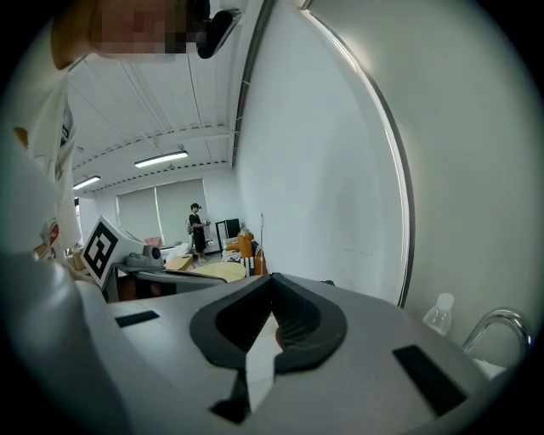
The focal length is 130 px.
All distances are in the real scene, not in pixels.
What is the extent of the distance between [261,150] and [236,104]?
1052 mm

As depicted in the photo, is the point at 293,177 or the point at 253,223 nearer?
the point at 293,177

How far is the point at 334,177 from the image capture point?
0.409m

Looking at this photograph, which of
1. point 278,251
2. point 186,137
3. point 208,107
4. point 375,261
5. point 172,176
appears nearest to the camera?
point 375,261

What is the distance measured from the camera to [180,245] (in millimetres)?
3392

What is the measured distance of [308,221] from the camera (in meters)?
0.616

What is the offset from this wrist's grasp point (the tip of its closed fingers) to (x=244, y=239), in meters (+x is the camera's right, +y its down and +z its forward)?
(-0.451, 0.369, 1.965)

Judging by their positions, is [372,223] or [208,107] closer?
[372,223]

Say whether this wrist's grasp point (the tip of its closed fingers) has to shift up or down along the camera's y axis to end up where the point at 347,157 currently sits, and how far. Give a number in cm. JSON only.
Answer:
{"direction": "up", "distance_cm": 22.4}

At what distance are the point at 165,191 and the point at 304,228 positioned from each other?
4754mm

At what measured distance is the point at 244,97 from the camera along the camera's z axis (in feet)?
4.528

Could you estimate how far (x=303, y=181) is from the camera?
1.946 feet

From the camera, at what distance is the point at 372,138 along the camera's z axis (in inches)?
9.88

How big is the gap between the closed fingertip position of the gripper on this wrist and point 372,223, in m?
0.346

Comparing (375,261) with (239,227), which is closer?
(375,261)

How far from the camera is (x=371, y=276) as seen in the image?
12.25 inches

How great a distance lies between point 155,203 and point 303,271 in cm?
493.6

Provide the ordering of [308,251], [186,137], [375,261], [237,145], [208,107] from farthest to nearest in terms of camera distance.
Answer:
[237,145] > [186,137] > [208,107] > [308,251] > [375,261]

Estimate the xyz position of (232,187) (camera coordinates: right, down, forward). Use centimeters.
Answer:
(-124.7, -82.8, 390.5)

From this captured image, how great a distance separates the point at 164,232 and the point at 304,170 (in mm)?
4851

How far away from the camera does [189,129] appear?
6.263ft

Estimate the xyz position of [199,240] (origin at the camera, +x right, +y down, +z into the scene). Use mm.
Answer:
(-1960, 735, 3159)

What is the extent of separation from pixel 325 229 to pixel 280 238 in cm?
58.7

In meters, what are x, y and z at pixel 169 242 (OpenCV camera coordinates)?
(-3.421, 0.968, 3.577)

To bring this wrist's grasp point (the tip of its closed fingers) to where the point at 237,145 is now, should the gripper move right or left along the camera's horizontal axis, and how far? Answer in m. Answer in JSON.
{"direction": "left", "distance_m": 0.784}

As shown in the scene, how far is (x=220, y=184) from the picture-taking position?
3.845 metres

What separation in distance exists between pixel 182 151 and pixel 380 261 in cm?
303.7
